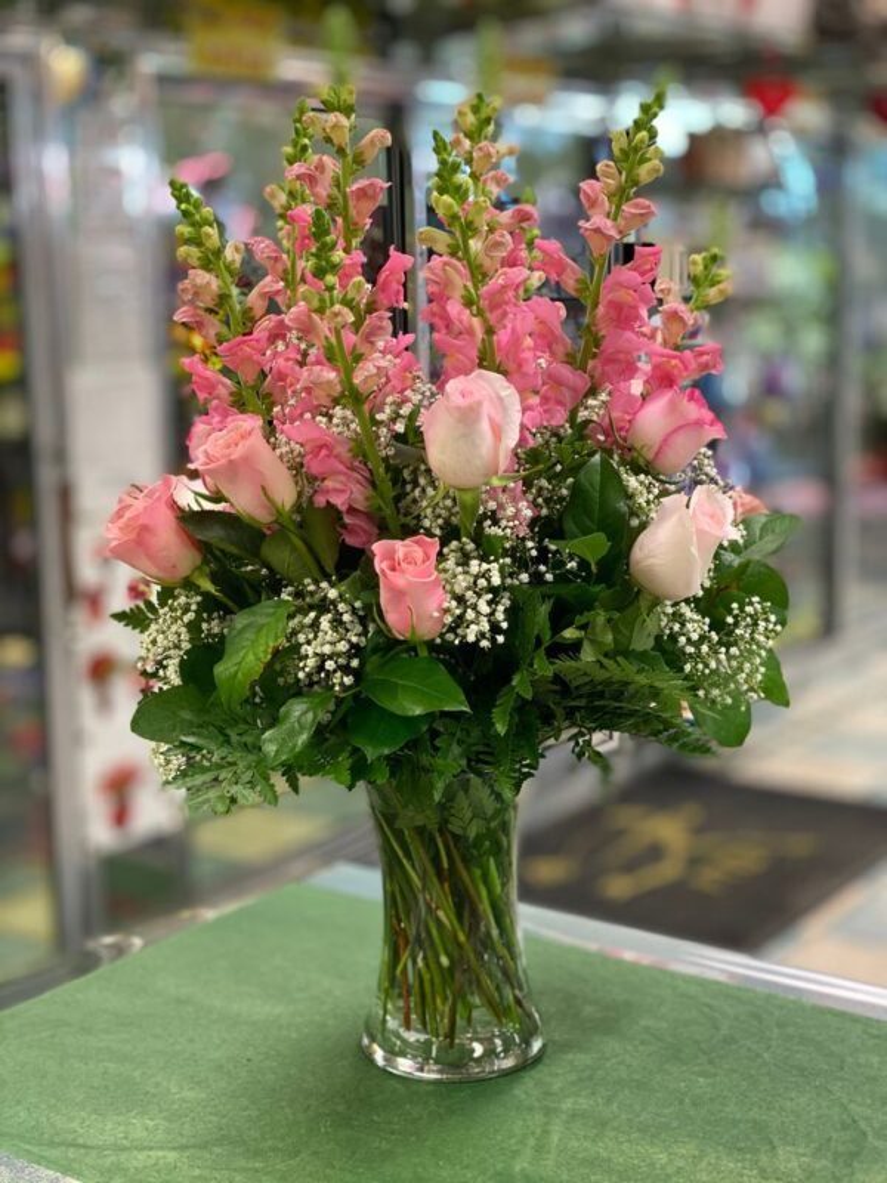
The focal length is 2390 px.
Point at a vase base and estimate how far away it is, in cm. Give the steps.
Pixel: (454, 1071)
Endpoints: (373, 1062), (538, 1058)
Span in pixels = √((538 - 373)² + (1062 - 1058)²) = 165 px
Physical span ≈ 10.7 cm
Depth = focal length × physical span / span in pixels = 2390 × 10.7 / 165 = 155.0 cm
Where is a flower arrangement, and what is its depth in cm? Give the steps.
Pixel: (441, 531)
Endpoints: (426, 1056), (478, 95)
Span in pixels = √((478 - 426)² + (1056 - 95)²) = 962 px
Physical span ≈ 58.2 cm
Depth = focal length × physical span / span in pixels = 2390 × 58.2 / 962 = 144.6 cm
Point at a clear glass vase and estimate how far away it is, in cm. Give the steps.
Pixel: (450, 948)
Endpoints: (447, 794), (459, 1078)
Span in pixels = √((459 - 447)² + (1078 - 794)²) = 284 px
Physical span ≈ 18.2 cm
Depth = focal length × physical span / span in pixels = 2390 × 18.2 / 284 = 153.2 cm
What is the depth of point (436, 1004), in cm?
153.2
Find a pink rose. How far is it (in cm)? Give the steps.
Pixel: (472, 429)
Endpoints: (451, 487), (493, 373)
Span in pixels = √((493 - 451)² + (487 - 373)²) = 121 px
Physical span ≈ 6.9 cm
Depth = focal length × physical span / span in pixels = 2390 × 6.9 / 121 = 136.3 cm
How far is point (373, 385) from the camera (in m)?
1.405
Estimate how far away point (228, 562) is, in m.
1.501
